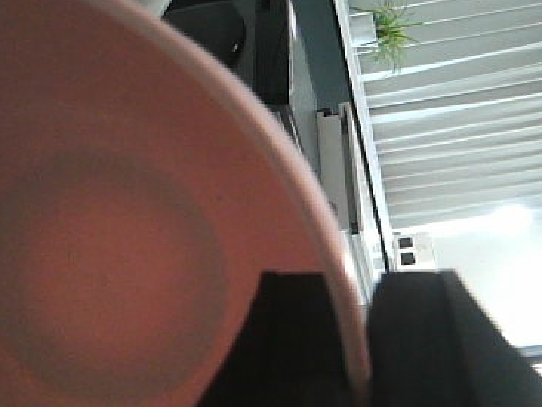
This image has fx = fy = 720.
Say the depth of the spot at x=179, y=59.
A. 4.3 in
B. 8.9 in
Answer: A.
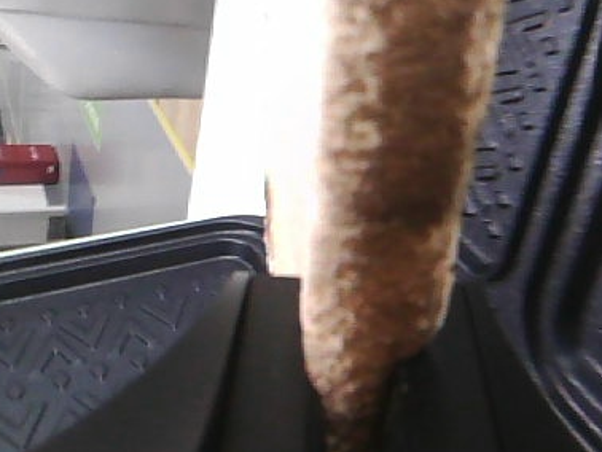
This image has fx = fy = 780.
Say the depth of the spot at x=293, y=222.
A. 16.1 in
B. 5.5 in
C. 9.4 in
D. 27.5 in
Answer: B.
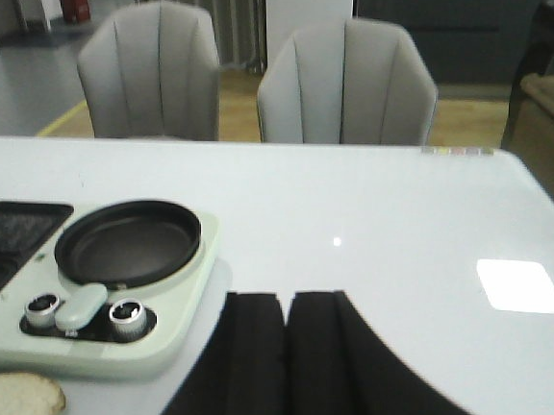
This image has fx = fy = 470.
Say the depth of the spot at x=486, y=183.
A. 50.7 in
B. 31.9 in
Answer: B.
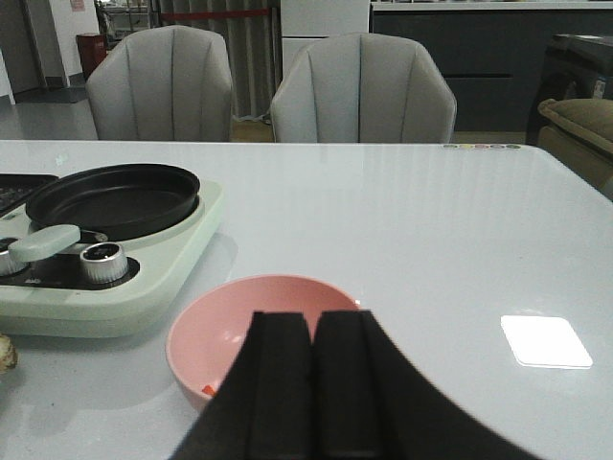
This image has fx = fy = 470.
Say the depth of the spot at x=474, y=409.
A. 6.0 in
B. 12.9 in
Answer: B.
